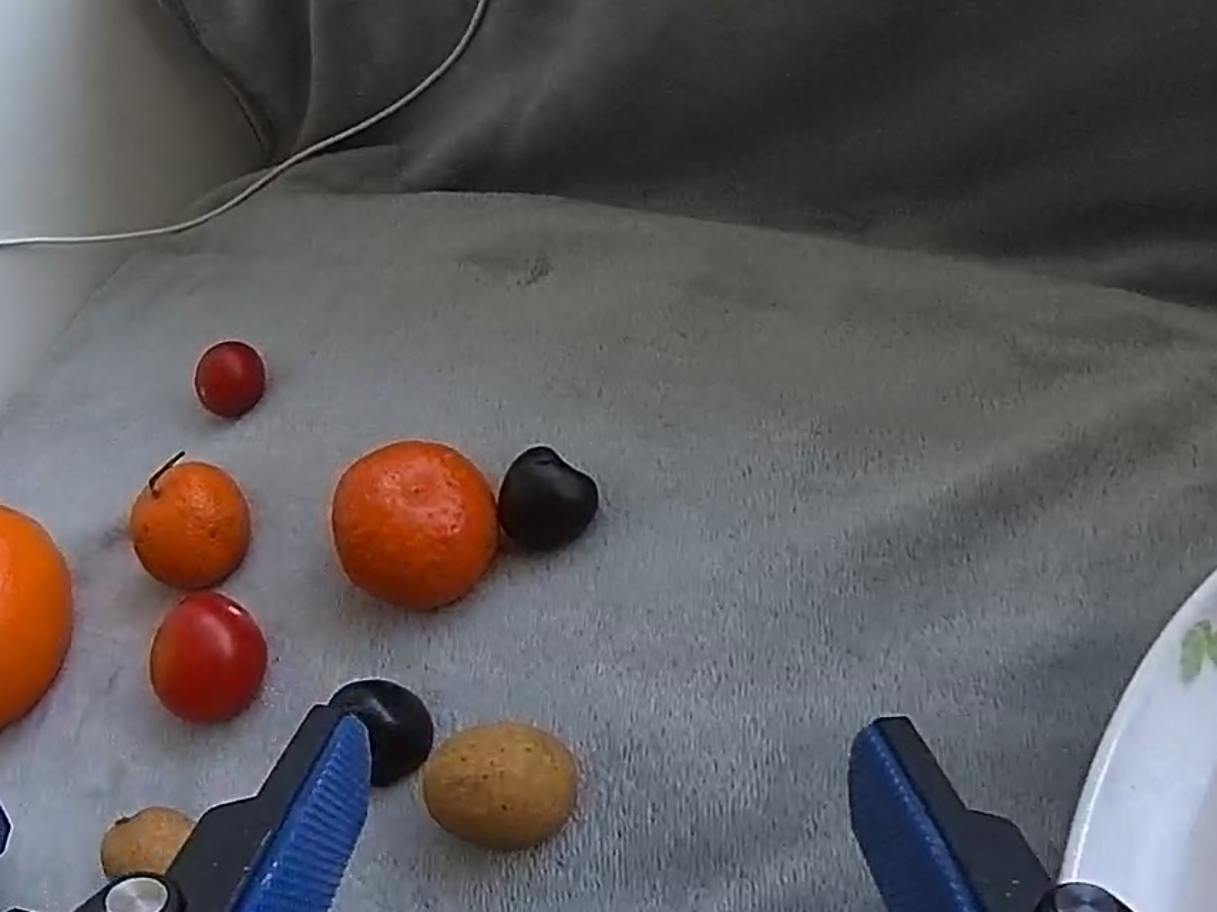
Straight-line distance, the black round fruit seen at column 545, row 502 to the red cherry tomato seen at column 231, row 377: 13.4 cm.
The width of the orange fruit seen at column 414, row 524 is 4.0 cm.
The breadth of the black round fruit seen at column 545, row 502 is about 2.3 cm.
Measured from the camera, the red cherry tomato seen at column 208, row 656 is 20.0 cm away.
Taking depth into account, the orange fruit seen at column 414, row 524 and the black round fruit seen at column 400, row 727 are 4.7 cm apart.
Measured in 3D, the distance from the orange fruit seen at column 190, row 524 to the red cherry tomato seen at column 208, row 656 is 4.4 cm.
